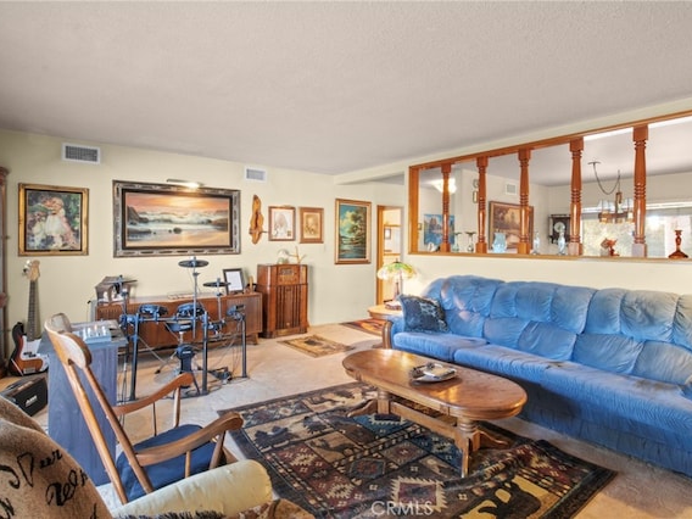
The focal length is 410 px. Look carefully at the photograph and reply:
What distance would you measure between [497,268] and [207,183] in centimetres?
374

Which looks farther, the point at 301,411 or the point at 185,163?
the point at 185,163

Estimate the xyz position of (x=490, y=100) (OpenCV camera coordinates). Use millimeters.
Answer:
(1109, -1221, 3129)

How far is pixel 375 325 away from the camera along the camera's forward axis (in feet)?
21.5

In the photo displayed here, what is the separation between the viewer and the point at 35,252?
4.29m

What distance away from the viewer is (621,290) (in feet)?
10.7

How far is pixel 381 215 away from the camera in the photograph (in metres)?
7.30

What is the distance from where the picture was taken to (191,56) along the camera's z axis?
2.46 m

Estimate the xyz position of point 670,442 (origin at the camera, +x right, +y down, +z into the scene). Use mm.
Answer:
(1873, 1058, 2332)

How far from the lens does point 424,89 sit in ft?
9.61

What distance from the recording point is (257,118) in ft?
12.0

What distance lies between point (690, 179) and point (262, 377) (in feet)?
23.8

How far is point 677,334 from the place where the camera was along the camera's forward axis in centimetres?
281

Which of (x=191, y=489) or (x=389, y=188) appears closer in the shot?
(x=191, y=489)

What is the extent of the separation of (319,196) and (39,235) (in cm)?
359

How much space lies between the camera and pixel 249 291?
217 inches

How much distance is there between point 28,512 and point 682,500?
2.83 m

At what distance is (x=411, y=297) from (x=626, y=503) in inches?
97.0

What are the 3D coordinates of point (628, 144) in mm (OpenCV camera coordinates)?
(3219, -1314, 4622)

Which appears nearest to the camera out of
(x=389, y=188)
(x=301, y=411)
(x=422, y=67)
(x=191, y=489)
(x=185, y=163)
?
(x=191, y=489)

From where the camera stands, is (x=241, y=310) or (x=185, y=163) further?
(x=185, y=163)

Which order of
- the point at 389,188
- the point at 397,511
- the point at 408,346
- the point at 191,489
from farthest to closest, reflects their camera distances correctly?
the point at 389,188 → the point at 408,346 → the point at 397,511 → the point at 191,489

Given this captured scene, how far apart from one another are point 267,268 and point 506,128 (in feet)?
11.2
